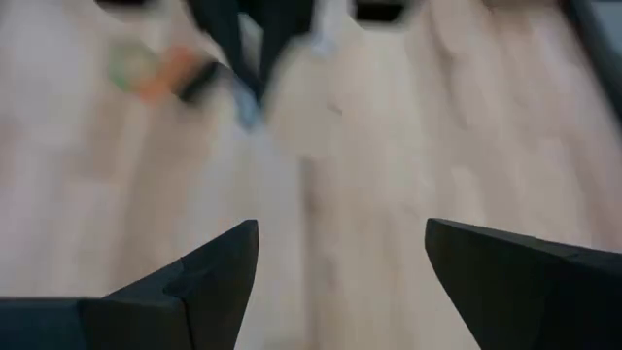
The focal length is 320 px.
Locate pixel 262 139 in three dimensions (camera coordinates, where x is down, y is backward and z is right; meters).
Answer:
(-0.038, -0.326, -0.051)

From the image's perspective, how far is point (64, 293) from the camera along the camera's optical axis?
0.858 feet

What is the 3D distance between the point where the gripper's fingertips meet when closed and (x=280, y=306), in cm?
18.7

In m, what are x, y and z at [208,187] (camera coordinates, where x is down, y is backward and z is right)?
(0.010, -0.304, -0.101)

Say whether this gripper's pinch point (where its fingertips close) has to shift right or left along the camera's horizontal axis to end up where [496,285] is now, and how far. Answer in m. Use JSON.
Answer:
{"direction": "right", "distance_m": 0.030}

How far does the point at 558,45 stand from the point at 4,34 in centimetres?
67.2

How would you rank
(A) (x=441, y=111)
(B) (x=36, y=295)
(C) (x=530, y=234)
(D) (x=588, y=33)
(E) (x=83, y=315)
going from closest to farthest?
1. (E) (x=83, y=315)
2. (B) (x=36, y=295)
3. (C) (x=530, y=234)
4. (A) (x=441, y=111)
5. (D) (x=588, y=33)

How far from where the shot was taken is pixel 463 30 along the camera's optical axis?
1.314 feet

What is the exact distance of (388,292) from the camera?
27.6 cm

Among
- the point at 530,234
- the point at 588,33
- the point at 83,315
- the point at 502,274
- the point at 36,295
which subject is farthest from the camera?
the point at 588,33

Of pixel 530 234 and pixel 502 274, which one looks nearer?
pixel 502 274

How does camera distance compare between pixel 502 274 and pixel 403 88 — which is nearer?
pixel 502 274

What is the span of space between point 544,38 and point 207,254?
1.645ft

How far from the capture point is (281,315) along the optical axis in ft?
0.867

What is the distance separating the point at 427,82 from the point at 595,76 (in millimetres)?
213

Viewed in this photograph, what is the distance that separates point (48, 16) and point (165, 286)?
47.5cm

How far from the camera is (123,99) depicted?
0.336 meters

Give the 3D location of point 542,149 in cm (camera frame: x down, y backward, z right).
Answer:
(-3.0, -34.0, 25.2)

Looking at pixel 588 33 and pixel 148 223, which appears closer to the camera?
pixel 148 223

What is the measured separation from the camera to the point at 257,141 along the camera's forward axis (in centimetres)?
32.5

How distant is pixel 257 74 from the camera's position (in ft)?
0.481

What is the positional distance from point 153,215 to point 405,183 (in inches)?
9.65

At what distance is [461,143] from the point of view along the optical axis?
33.7 cm

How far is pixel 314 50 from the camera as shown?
374 millimetres

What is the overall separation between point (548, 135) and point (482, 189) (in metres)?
0.111

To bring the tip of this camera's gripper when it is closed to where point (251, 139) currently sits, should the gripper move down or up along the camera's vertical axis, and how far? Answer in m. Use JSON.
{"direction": "up", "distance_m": 0.057}

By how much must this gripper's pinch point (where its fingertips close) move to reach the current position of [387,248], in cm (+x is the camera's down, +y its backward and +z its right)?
(4.8, -18.1, 5.9)
